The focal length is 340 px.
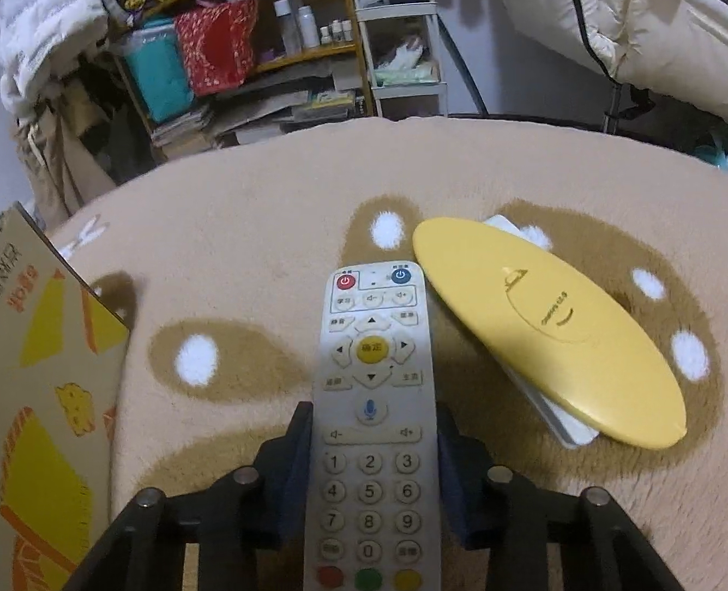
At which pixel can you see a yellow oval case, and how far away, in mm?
(547, 329), 107 mm

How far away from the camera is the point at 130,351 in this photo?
0.157 m

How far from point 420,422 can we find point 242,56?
892mm

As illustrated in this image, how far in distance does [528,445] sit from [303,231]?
0.521 ft

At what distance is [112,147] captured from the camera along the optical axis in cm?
82.0

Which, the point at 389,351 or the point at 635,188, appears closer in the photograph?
the point at 389,351

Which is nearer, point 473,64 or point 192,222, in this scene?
point 192,222

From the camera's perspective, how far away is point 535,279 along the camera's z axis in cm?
12.0

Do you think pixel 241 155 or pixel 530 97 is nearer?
pixel 241 155

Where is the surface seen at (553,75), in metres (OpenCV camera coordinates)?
(0.659, -0.803, 0.865)

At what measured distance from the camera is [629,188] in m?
0.183

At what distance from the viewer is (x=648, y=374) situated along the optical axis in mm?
89

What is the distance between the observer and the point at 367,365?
0.115m

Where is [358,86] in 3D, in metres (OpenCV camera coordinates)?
(-0.020, -0.598, 0.829)

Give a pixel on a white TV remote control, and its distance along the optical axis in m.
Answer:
(373, 443), 0.098 m

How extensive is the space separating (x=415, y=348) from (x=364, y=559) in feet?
0.240

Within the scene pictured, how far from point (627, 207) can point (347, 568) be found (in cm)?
24.9

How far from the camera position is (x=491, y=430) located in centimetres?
11.0

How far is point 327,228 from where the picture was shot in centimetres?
19.0
